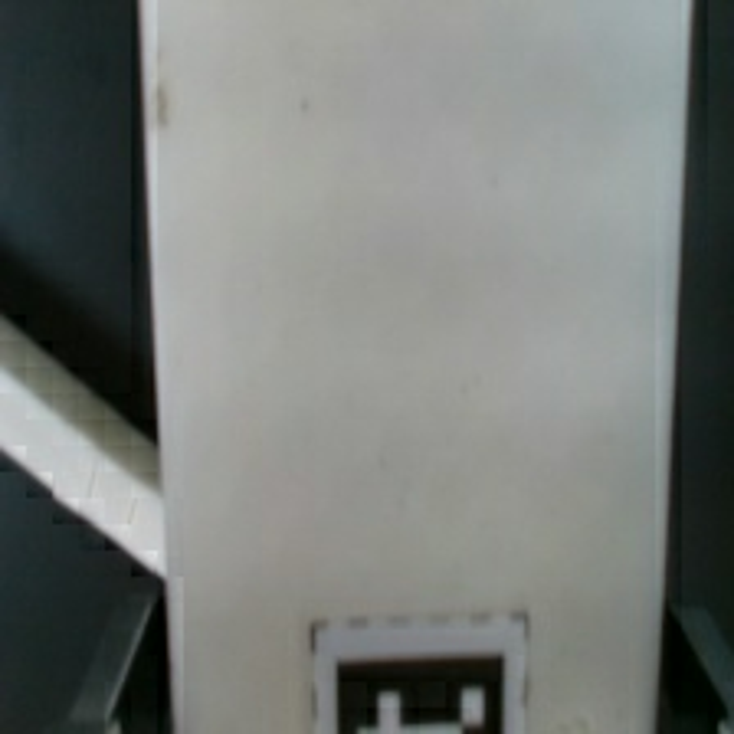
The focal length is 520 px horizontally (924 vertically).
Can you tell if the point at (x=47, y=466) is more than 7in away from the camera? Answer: Yes
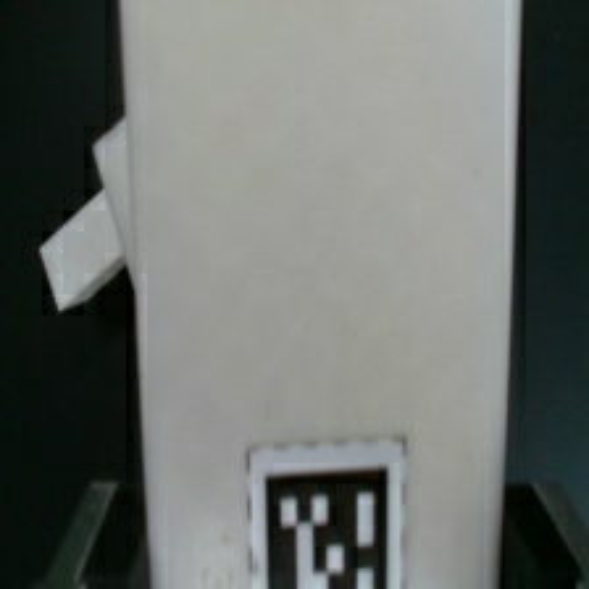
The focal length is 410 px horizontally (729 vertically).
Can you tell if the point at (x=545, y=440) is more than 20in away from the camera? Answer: No
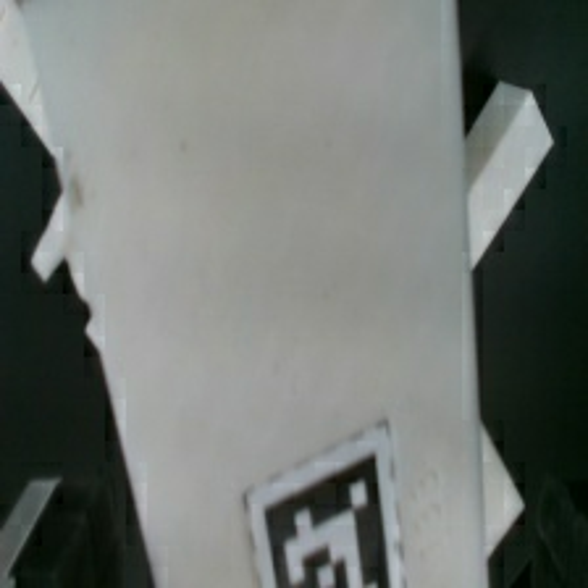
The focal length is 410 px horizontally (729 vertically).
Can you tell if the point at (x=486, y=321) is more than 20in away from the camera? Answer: No
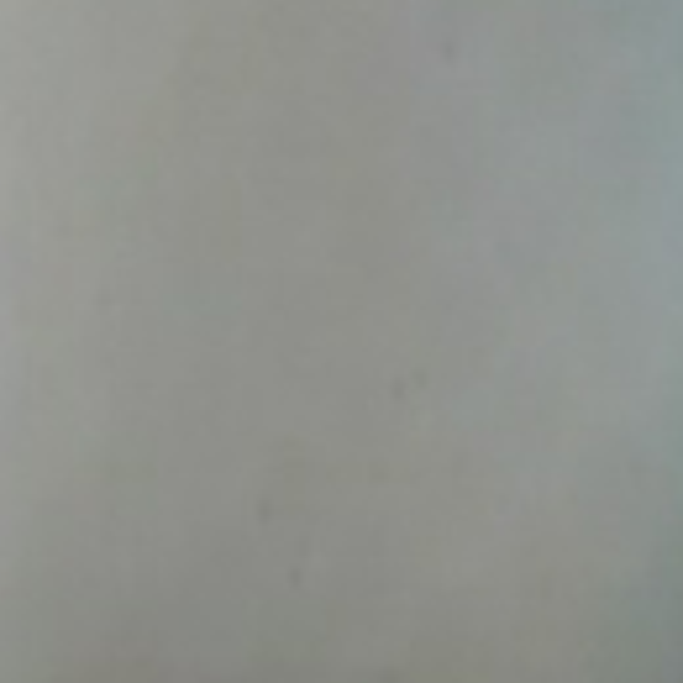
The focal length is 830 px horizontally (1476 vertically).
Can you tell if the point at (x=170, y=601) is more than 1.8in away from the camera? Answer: Yes
